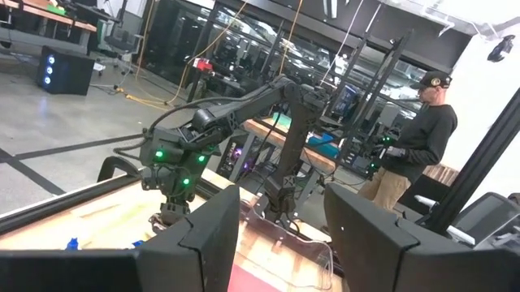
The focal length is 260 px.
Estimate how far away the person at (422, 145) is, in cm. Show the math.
Real size ≈ 32.6 cm
Endpoints: (400, 134), (443, 155)
Apparent size = √((443 − 400)² + (155 − 134)²) = 48 px
Depth = focal length × real size ÷ apparent size = 260 × 32.6 ÷ 48 = 176.6 cm
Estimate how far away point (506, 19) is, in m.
3.267
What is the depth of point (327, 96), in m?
0.638
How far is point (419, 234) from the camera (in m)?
0.064
